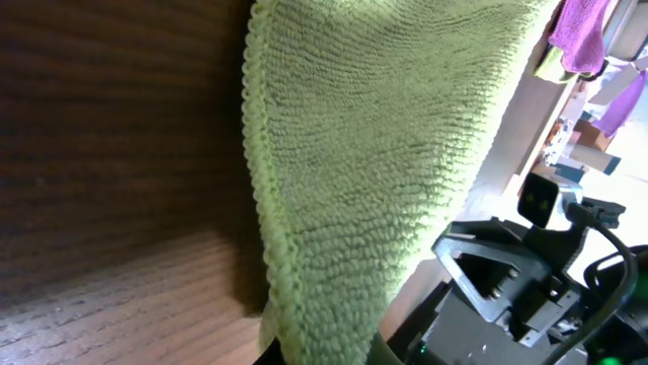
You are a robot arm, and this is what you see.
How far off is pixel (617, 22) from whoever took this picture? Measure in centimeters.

101.0

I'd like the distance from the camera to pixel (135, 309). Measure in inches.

3.3

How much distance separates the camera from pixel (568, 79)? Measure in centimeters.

51.5

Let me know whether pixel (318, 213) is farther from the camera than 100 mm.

no

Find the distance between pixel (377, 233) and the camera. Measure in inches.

2.9

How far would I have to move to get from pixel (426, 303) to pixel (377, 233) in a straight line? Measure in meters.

0.532

